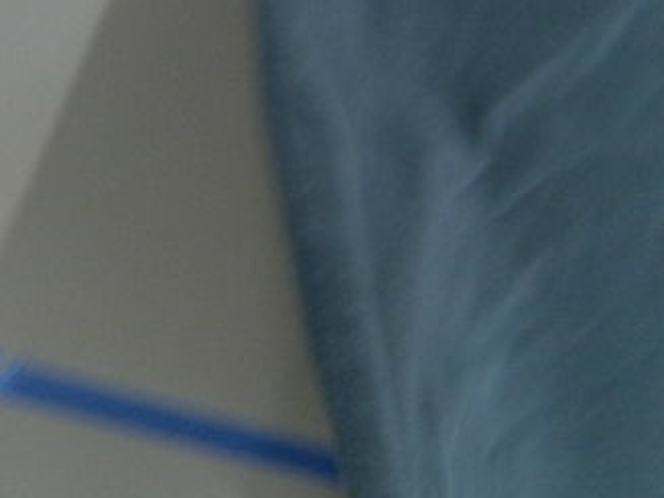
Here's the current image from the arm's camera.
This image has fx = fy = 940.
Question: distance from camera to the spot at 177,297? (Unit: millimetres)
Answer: 277 millimetres

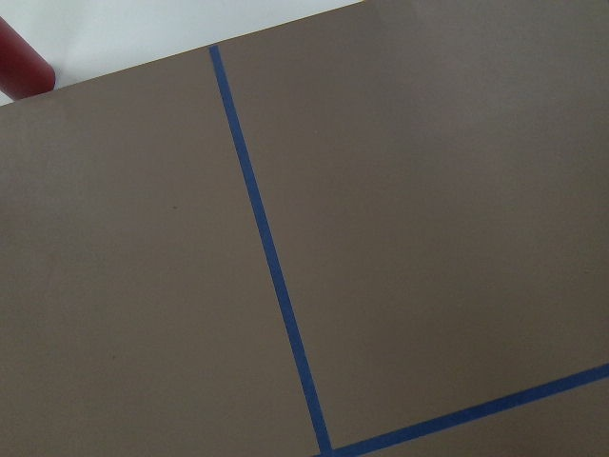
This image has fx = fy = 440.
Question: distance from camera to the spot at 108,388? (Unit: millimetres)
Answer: 380 millimetres

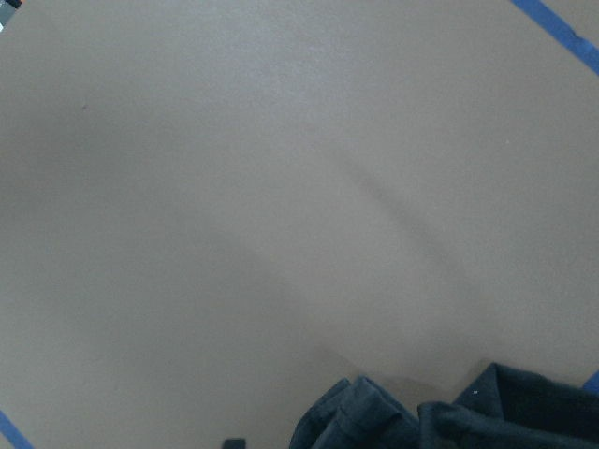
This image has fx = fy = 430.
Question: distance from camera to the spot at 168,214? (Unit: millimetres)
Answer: 262 millimetres

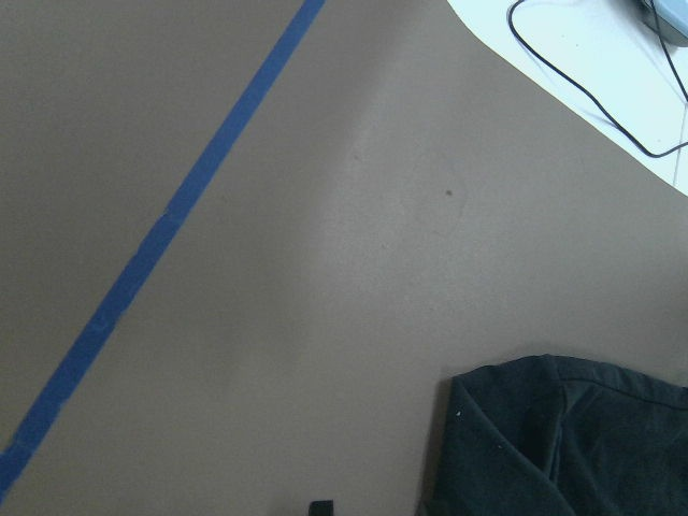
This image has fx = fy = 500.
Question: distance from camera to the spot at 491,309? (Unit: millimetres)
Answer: 283 millimetres

